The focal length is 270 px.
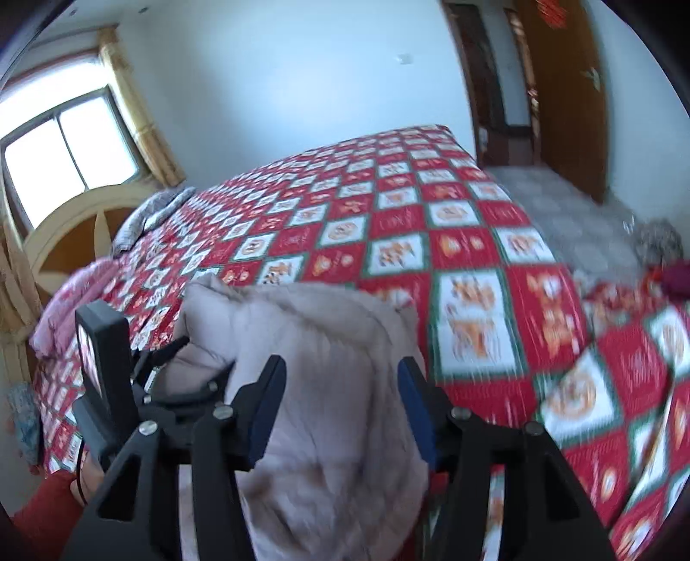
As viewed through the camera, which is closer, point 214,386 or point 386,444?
point 386,444

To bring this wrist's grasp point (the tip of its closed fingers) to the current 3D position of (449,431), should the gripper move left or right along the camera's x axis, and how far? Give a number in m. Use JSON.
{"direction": "right", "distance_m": 0.032}

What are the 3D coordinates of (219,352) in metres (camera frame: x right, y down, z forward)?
(-0.111, 0.056, 0.231)

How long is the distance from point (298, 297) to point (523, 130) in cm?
412.9

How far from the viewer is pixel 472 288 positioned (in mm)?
273

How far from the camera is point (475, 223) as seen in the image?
35.8cm

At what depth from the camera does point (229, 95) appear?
63.68 inches

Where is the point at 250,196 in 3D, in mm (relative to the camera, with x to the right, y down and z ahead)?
(-303, -345, 858)

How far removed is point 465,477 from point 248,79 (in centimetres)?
243.0

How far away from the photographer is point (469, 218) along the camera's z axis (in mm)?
371

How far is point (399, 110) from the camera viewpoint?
163.2 centimetres

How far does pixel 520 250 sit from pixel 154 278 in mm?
847

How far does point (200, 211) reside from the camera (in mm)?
982

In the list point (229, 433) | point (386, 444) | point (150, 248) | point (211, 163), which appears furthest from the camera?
point (211, 163)

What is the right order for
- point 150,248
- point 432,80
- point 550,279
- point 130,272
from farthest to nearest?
1. point 432,80
2. point 150,248
3. point 130,272
4. point 550,279

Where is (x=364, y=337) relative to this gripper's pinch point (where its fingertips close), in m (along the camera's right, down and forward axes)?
(0.020, -0.004, 0.064)

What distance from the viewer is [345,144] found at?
109.2cm

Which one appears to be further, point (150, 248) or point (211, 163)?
point (211, 163)

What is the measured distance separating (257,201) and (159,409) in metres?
0.743

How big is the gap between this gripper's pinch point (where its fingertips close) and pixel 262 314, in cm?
11.0

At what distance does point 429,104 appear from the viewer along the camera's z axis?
5.109ft

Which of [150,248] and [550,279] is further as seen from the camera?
[150,248]

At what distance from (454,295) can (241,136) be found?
7.548 ft

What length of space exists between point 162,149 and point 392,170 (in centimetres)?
191.7

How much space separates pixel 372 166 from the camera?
67.9 centimetres

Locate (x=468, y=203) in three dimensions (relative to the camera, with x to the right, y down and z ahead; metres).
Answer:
(0.231, -0.158, 0.404)

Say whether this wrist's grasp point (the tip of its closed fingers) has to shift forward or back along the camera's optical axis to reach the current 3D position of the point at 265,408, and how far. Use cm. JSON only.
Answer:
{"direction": "back", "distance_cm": 4.6}
